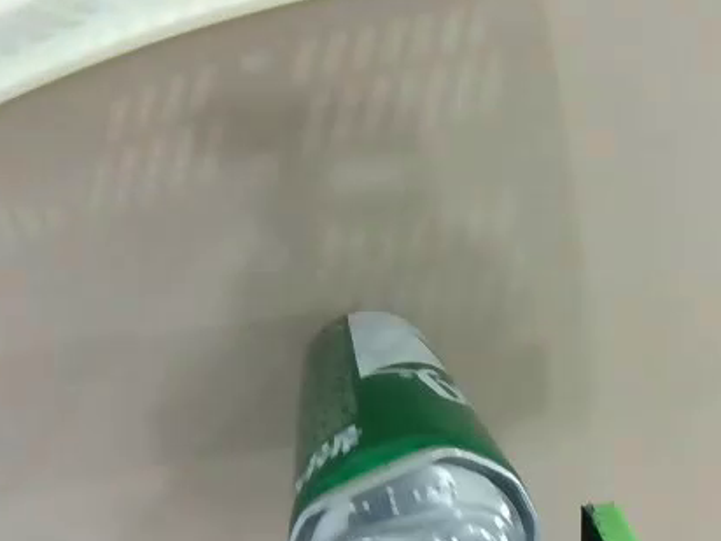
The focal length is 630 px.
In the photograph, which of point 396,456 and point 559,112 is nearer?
point 396,456

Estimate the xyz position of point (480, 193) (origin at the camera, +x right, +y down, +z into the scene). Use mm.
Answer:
(46, -31, 242)

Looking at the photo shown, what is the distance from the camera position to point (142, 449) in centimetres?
24.8

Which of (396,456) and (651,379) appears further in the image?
(651,379)

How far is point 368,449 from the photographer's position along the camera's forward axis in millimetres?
124

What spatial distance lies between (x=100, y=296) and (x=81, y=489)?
0.087 meters

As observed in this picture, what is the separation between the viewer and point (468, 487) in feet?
0.389

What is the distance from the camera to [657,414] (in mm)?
257

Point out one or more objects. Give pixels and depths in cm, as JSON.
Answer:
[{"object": "can", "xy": [398, 475], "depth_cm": 11.7}]

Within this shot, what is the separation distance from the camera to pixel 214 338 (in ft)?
0.800

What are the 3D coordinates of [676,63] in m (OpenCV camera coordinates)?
(0.132, -0.092, 0.238)

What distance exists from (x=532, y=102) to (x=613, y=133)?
0.036 metres

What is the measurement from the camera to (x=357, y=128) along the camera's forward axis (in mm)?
237

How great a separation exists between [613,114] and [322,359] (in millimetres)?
152

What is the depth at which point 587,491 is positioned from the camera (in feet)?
0.853

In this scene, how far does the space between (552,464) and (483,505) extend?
0.509 ft

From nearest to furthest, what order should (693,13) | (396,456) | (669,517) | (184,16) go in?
(396,456) → (184,16) → (693,13) → (669,517)

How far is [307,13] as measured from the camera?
0.753 ft
